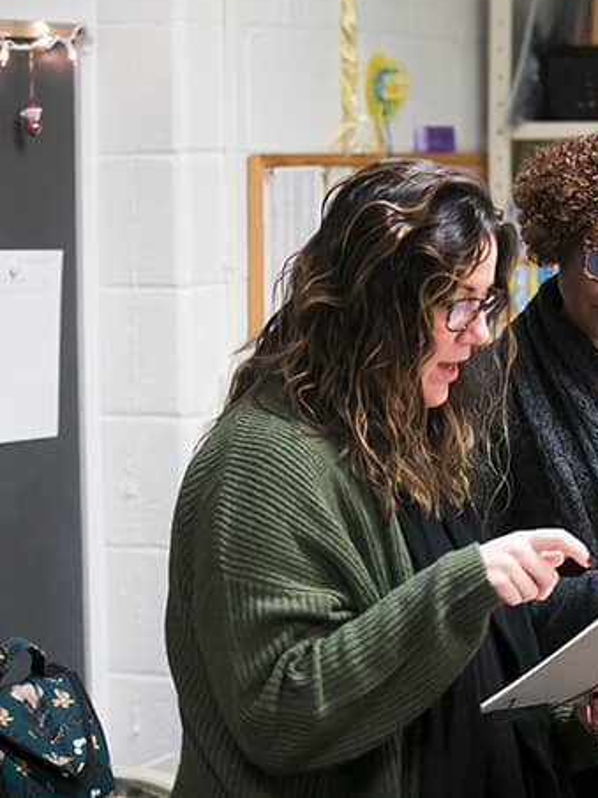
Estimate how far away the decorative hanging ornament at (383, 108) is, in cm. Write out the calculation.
Endpoints: (385, 53), (385, 153)
True size ≈ 20.7 cm
Size in the image = 153 - 53 = 100 px
Focal length ≈ 1770 px
Distance from the camera = focal length · true size / size in the image = 1770 · 20.7 / 100 = 366.4 cm
